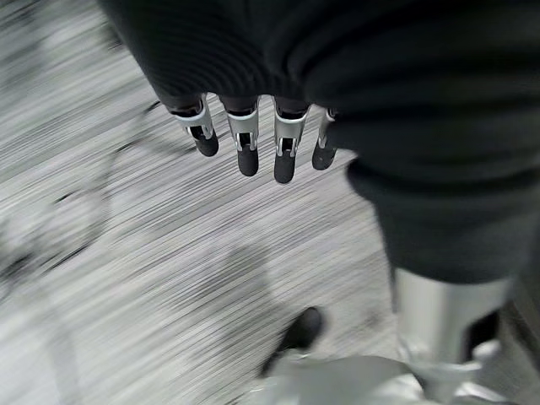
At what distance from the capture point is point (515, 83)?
5.0cm

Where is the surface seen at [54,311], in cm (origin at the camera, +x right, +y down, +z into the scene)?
(-48.0, 20.0, 57.2)

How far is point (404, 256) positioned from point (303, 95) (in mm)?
70

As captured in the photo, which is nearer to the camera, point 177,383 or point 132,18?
point 132,18

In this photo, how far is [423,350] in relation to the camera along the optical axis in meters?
0.127

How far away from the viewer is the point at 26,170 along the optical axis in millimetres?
631

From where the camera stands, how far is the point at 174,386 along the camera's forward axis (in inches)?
21.69

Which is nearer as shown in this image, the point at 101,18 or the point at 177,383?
the point at 177,383

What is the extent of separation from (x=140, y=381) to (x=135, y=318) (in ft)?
0.417

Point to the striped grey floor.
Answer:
[170, 254]

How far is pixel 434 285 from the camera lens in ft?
0.332

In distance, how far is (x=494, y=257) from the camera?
0.087 metres

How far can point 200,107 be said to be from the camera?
0.503 ft

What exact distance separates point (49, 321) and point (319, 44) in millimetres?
758

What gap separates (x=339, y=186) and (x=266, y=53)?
0.581 metres

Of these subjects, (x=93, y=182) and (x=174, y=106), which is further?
(x=93, y=182)

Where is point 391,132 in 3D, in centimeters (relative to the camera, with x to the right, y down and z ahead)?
(2.9, -2.2, 6.7)

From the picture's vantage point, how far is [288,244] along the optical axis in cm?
60.5
